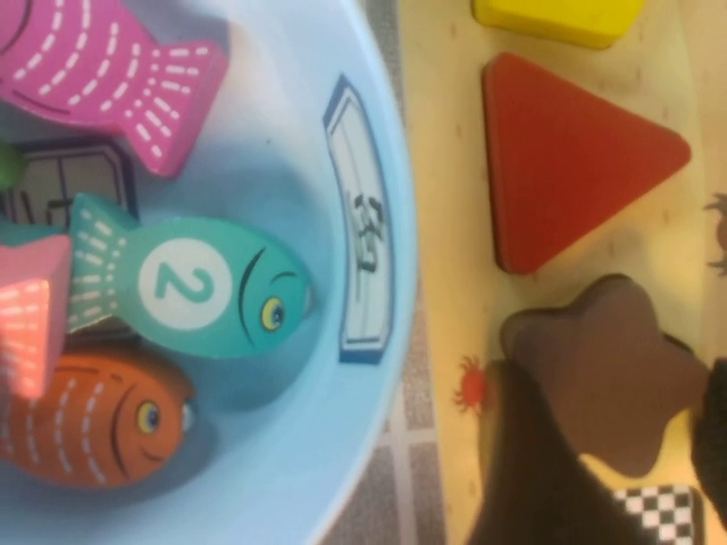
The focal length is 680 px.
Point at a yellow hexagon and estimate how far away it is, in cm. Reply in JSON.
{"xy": [558, 18], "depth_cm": 10.9}
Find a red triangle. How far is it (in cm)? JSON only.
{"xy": [558, 160], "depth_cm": 11.3}
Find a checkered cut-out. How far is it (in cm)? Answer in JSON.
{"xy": [658, 513], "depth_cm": 12.8}
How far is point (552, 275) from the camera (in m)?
0.121
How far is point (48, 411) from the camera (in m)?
0.113
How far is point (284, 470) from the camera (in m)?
0.101
